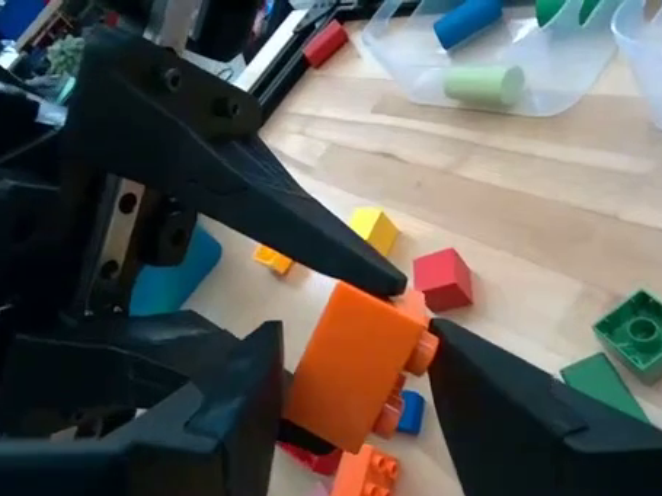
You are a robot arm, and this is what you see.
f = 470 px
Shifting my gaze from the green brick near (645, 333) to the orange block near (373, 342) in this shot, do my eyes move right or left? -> left
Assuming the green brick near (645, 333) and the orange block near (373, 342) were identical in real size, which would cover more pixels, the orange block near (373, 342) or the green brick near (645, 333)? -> the orange block
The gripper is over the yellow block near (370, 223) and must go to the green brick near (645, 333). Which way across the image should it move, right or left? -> right
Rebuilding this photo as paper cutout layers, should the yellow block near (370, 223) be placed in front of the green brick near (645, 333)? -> no
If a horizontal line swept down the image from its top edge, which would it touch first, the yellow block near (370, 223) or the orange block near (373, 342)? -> the yellow block
